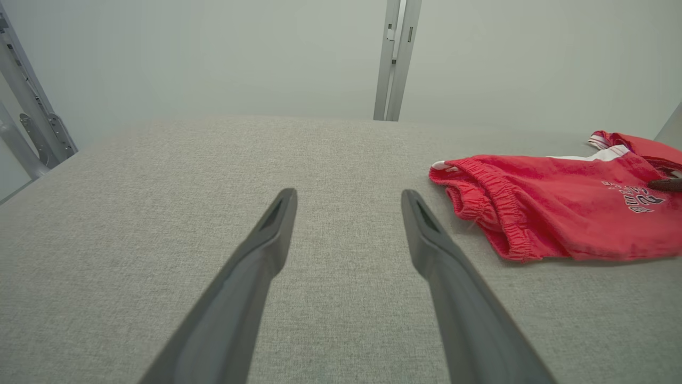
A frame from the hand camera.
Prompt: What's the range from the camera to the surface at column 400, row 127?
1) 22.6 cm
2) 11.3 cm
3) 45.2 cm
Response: 3) 45.2 cm

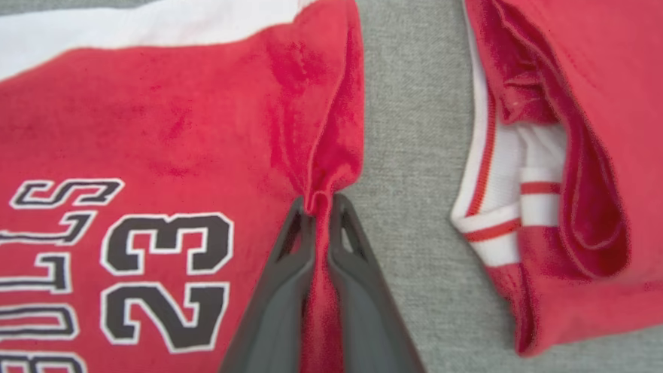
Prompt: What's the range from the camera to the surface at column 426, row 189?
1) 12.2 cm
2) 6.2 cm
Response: 1) 12.2 cm

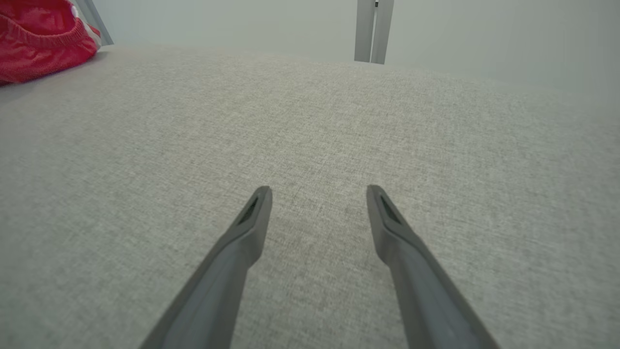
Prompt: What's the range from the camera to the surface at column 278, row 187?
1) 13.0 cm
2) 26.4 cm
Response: 1) 13.0 cm

